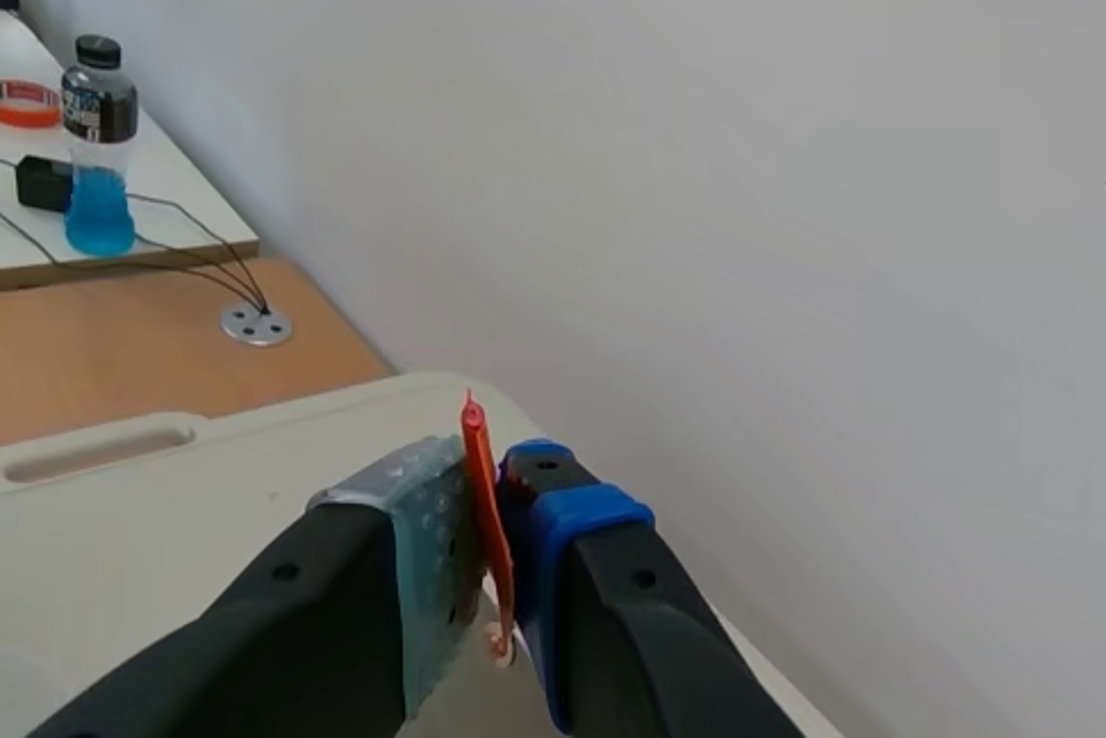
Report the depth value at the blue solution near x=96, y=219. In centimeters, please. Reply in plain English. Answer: In camera coordinates, the blue solution near x=96, y=219 has a depth of 95.5 cm.
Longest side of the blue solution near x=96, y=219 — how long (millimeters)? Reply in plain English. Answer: Measured along its longest side, the blue solution near x=96, y=219 is about 92 mm.
